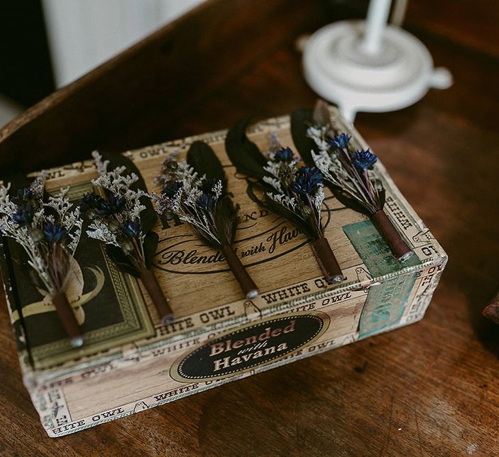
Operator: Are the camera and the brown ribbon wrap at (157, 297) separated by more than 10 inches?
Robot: yes
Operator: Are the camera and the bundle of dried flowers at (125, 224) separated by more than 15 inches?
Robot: yes
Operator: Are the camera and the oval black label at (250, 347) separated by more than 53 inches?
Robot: no
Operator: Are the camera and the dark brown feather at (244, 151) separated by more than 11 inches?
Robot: yes
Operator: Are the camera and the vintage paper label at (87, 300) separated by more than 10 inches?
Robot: yes
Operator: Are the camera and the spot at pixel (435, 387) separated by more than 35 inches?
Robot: no
